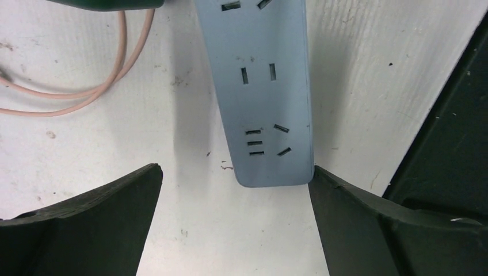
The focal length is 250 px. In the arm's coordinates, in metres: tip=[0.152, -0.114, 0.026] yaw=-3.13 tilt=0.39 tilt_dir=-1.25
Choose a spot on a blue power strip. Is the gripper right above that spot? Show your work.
Blue power strip: at (262, 86)
Where the gripper would land: (234, 169)
Error right in the picture: about 0.016 m
Error up in the picture: about 0.054 m
Picture right, in the arm's axes = (cos(yaw), sin(yaw)) = (cos(-3.13), sin(-3.13)) = (-1.000, -0.012)
Picture up, in the arm's axes = (-sin(yaw), cos(yaw)) = (0.012, -1.000)
Move = error right * picture right + error up * picture up = 0.016 * (-1.000, -0.012) + 0.054 * (0.012, -1.000) = (-0.015, -0.054) m
New position = tip + move = (0.152, -0.114) + (-0.015, -0.054) = (0.137, -0.168) m
Length of the move = sqrt((-0.015)^2 + (-0.054)^2) = 0.056 m
Lined up (within 0.02 m)? 0.056 >= 0.02, so no
